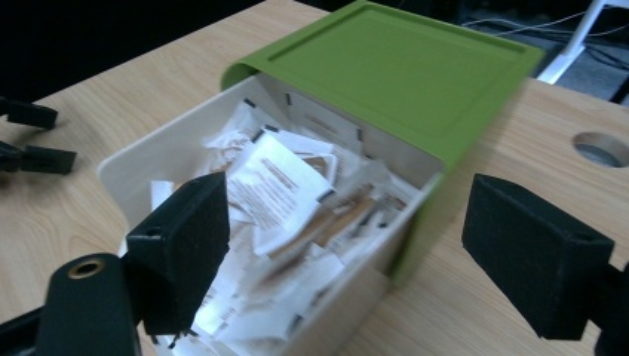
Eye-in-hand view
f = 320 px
Query: dist the point at (411, 220) to the point at (48, 103)? In cm, please. Leave out the unit.
Result: 48.7
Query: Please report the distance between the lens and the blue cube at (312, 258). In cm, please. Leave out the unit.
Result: not in frame
Query: Kindly provide the distance between the point at (135, 162) and the point at (205, 215). In cm, please. Leave out the unit.
Result: 12.5
Query: Find the packet drawer. Give the pixel, then the depth in cm.
Result: (245, 223), 16.7 cm
